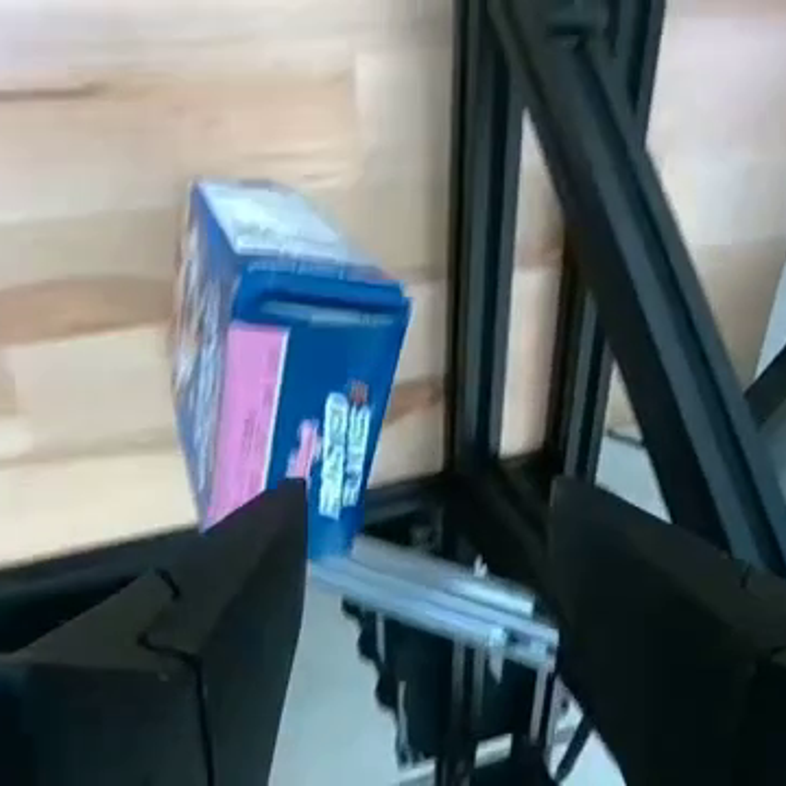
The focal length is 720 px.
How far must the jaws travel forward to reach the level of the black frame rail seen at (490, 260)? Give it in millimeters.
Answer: Something like 188 millimeters.
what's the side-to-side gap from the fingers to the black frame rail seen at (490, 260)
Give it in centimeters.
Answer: It's 3 centimeters right.
